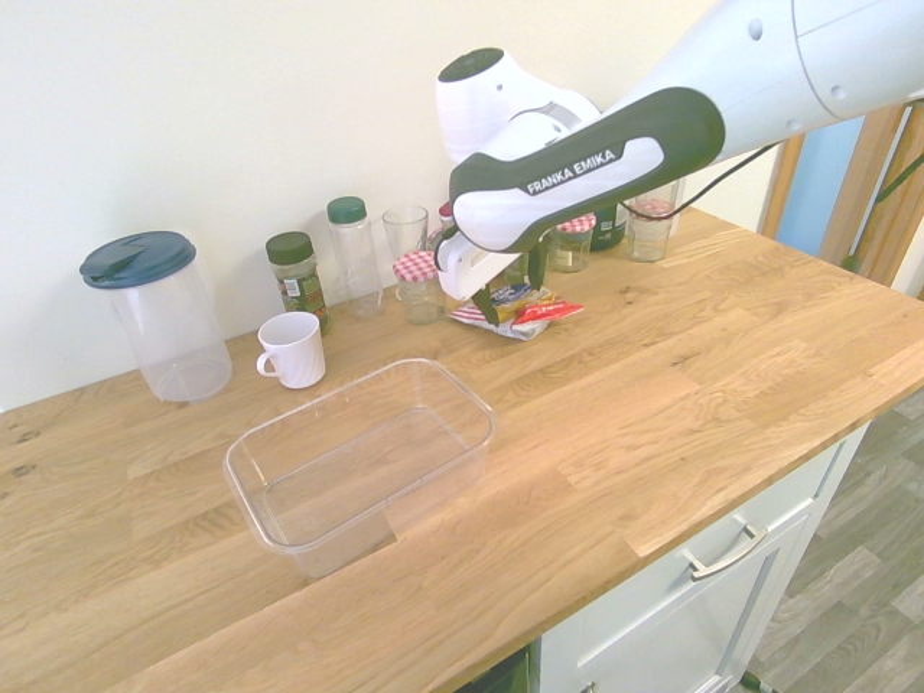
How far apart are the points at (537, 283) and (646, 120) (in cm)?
44.3
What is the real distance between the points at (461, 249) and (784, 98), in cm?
36.6
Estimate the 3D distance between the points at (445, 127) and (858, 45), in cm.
36.3
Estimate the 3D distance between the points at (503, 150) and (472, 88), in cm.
8.4
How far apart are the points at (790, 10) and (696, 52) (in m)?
0.05
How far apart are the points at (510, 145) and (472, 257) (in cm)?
19.1
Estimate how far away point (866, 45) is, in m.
0.29
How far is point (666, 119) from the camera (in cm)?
35.8
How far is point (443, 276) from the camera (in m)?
0.67
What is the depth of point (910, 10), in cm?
27.3
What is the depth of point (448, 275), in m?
0.67
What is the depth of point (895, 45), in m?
0.28
